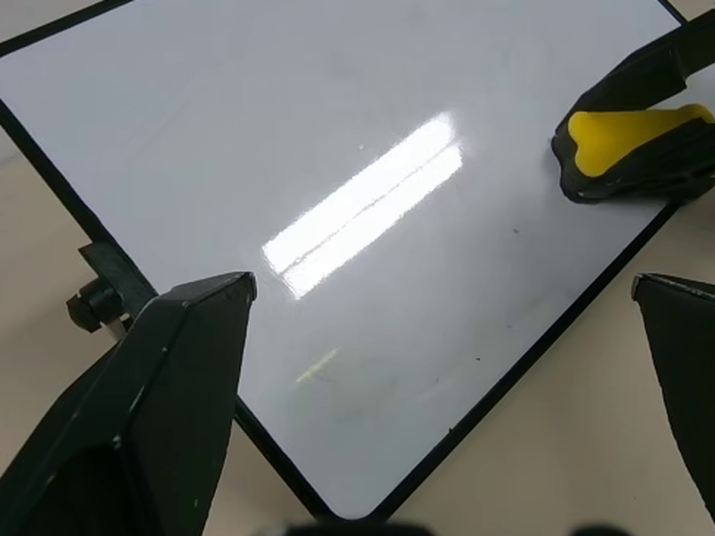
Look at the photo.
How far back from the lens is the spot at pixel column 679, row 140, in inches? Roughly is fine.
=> ~7 in.
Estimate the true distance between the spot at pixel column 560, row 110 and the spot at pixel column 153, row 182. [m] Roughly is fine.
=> ~0.16 m.
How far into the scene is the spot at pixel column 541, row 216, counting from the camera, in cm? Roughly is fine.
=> ~21 cm.
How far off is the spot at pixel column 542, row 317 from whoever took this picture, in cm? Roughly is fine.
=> ~20 cm.
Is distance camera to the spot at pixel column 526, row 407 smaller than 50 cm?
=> Yes.
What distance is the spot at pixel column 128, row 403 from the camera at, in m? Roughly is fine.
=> ~0.06 m.
